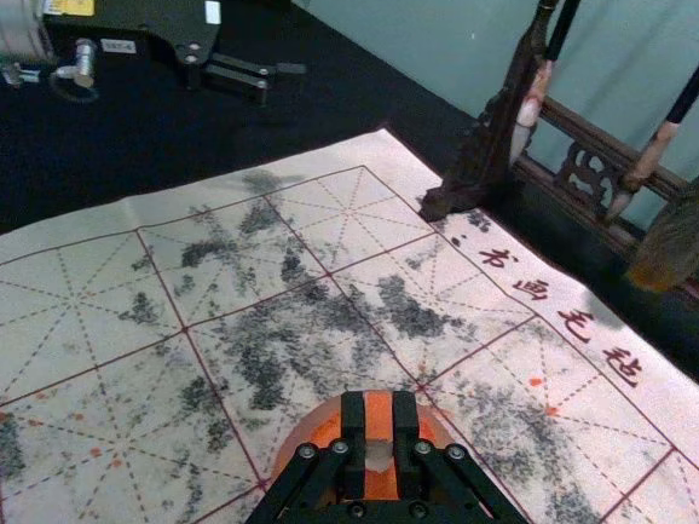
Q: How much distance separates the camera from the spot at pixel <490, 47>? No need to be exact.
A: I'd say 47 cm.
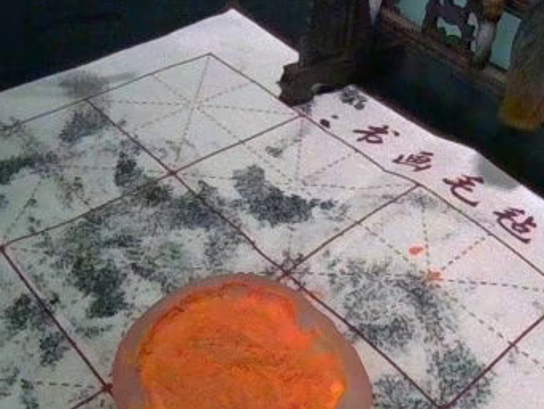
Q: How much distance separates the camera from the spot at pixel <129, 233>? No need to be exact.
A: I'd say 33 cm.
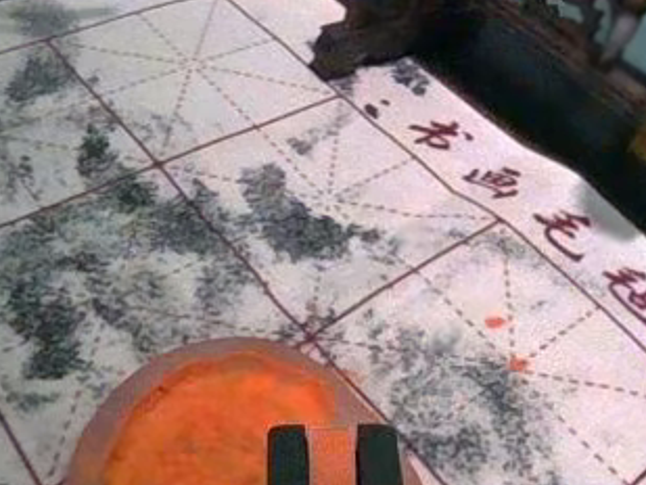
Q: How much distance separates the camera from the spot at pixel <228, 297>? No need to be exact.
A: I'd say 29 cm.
